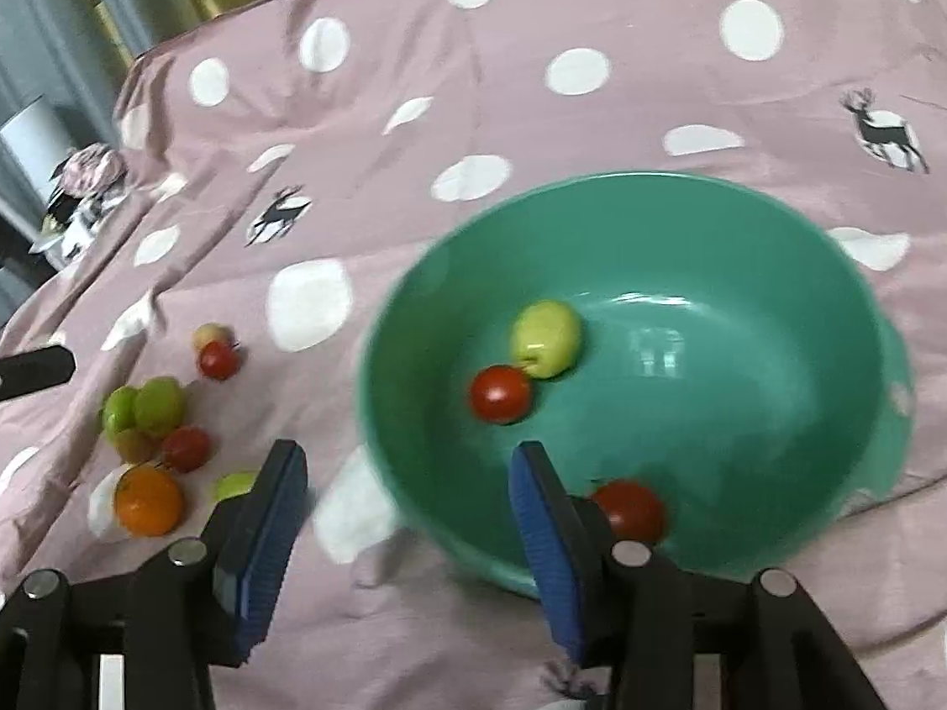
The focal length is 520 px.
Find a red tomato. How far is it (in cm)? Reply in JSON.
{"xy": [500, 391], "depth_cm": 24.2}
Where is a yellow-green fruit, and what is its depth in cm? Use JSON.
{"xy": [546, 330], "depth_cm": 24.9}
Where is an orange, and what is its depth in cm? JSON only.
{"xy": [149, 501], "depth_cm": 25.4}
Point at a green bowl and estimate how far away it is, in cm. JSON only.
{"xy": [738, 376], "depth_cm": 21.5}
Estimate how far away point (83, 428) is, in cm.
33.4
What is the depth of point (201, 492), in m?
0.28
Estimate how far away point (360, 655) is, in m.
0.15
